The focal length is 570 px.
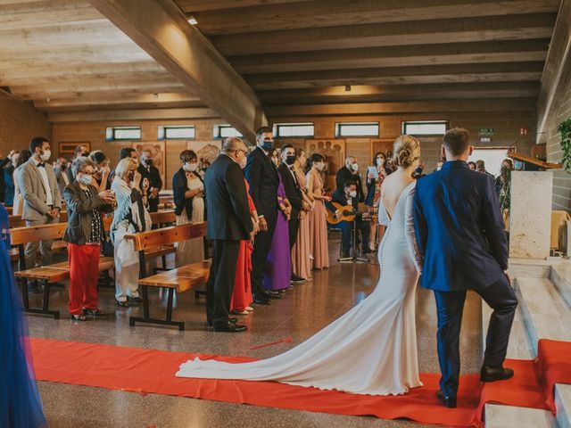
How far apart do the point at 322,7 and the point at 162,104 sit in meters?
7.32

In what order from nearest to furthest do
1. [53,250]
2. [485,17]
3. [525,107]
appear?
[53,250] → [485,17] → [525,107]

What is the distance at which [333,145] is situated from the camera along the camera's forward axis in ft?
48.7

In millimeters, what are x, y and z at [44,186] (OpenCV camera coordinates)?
(-3030, -342, 7195)

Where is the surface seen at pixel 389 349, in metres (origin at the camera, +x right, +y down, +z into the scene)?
(0.62, 0.81, 3.41)

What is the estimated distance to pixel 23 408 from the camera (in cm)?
255

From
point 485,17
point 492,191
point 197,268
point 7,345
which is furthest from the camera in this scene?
point 485,17

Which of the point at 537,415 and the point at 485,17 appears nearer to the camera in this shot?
the point at 537,415

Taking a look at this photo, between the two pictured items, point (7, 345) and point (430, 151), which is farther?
point (430, 151)

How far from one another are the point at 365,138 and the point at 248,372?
37.9 ft

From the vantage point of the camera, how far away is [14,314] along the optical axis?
260cm

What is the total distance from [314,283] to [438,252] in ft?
13.9

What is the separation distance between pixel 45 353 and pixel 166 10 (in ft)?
22.2

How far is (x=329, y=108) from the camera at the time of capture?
14422mm

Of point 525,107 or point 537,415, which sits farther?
point 525,107

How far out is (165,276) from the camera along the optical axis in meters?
5.34

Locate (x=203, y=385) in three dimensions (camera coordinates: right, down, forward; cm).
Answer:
(-51, 108, 360)

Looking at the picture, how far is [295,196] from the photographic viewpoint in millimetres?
7078

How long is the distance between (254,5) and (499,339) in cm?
797

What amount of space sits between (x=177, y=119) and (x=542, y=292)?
12.7m

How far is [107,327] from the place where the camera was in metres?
5.08

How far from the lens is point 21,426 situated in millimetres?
2523

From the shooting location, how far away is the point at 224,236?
490 cm
